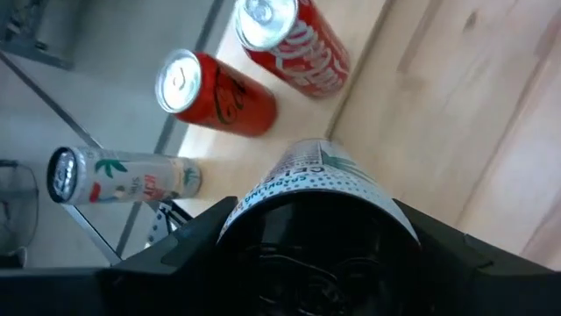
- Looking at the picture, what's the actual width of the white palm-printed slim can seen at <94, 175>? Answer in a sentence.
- The real-world width of the white palm-printed slim can seen at <94, 175> is close to 5.1 centimeters.
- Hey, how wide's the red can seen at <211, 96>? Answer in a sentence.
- Side to side, the width of the red can seen at <211, 96> is about 5.9 centimeters.
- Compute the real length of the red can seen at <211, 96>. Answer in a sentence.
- At its longest, the red can seen at <211, 96> measures roughly 12.6 centimeters.
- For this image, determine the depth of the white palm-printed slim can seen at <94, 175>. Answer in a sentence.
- The z-distance from the camera to the white palm-printed slim can seen at <94, 175> is 26.1 centimeters.
